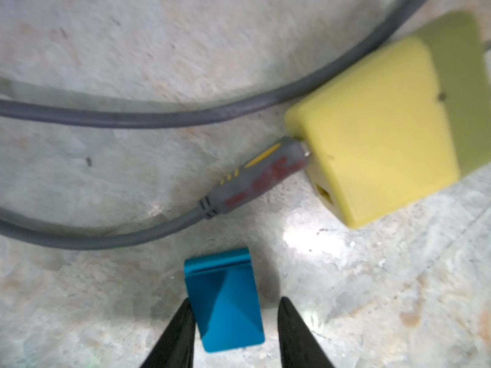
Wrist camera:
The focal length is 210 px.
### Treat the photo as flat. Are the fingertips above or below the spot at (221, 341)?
Above

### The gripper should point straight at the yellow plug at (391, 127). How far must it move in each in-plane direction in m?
Right 0.042 m and up 0.077 m

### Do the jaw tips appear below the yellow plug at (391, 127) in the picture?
Yes

